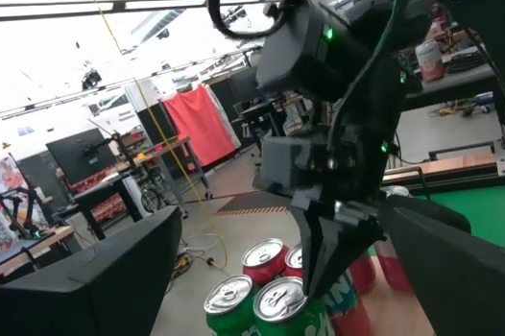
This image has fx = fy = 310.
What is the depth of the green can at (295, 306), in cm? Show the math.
Physical size ≈ 6.2 cm
Endpoints: (253, 306), (324, 306)
Size in the image = 324 − 253 = 71 px
Distance from the camera = focal length × physical size / size in the image = 310 × 6.2 / 71 = 27.1 cm
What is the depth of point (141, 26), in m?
4.559
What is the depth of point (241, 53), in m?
5.275
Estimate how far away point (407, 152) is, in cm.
291.4
